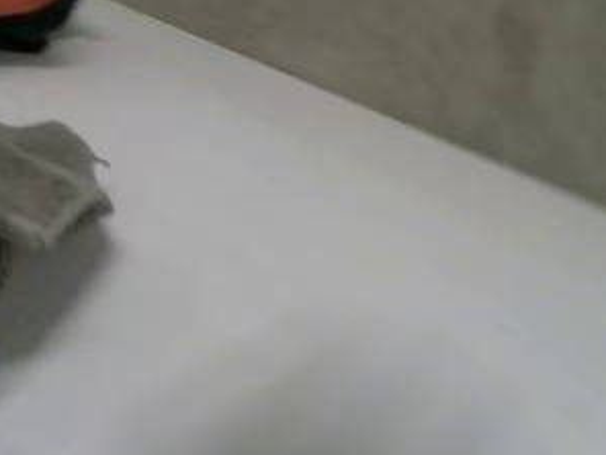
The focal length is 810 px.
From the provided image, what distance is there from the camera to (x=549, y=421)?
0.382m

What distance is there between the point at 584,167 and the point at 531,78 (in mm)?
82

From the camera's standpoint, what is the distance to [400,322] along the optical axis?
1.371 feet

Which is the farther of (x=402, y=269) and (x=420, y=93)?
(x=420, y=93)

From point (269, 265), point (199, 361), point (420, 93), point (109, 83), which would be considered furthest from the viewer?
point (420, 93)

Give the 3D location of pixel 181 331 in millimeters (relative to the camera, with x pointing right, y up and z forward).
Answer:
(-53, -44, 355)

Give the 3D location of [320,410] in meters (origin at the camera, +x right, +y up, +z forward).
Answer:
(0.006, -0.074, 0.342)

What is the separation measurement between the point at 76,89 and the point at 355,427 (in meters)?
0.342

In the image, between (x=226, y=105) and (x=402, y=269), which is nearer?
(x=402, y=269)

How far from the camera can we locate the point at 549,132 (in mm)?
685

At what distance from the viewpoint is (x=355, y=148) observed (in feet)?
2.075

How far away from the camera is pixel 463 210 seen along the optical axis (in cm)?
57.8

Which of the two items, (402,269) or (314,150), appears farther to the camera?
(314,150)

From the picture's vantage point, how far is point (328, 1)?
75.0cm

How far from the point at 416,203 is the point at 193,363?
26.4cm

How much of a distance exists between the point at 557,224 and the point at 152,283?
34.0 cm

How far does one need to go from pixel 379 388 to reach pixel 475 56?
0.412 metres

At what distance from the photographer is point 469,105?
0.711 metres

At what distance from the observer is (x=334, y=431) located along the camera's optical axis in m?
0.333

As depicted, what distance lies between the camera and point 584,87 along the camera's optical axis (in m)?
0.664

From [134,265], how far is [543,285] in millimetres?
251

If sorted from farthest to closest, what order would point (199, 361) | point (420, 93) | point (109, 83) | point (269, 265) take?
point (420, 93), point (109, 83), point (269, 265), point (199, 361)

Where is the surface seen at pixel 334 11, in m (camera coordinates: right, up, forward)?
(0.030, 0.203, 0.750)
